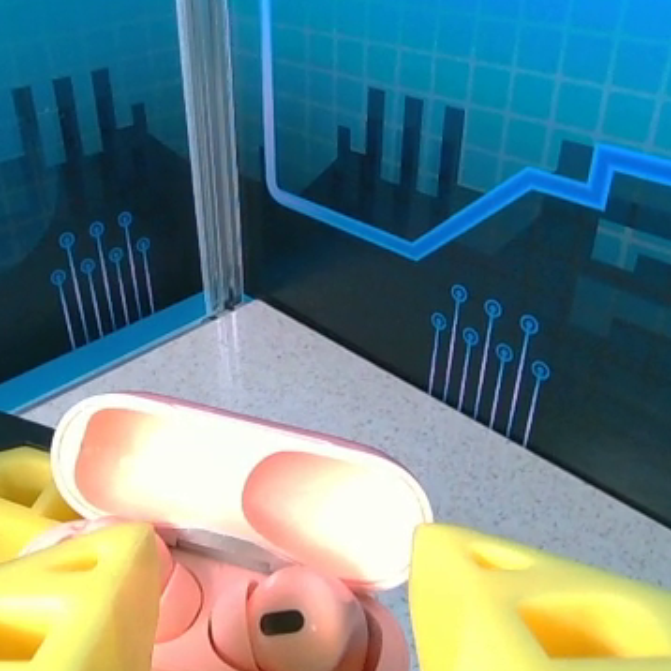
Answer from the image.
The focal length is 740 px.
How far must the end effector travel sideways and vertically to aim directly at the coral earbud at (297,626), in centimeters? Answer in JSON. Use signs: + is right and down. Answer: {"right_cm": 0.2, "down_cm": 1.5}
